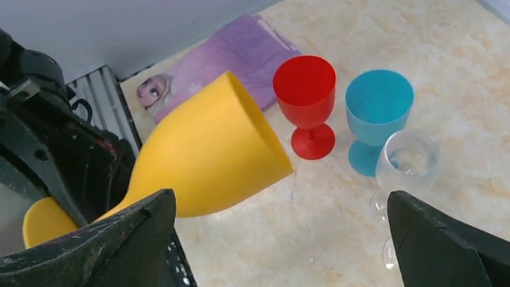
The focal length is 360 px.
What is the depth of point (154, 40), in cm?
78.3
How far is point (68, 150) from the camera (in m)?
0.29
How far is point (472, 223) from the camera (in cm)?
50.8
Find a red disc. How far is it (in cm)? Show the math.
Position in the image: (312, 144)
Opposite edges: (293, 146), (334, 139)
Size in pixels = √((334 - 293)² + (146 - 139)²) = 42 px
True size ≈ 7.0 cm
Depth = focal length · true size / size in pixels = 360 · 7.0 / 42 = 60.0 cm
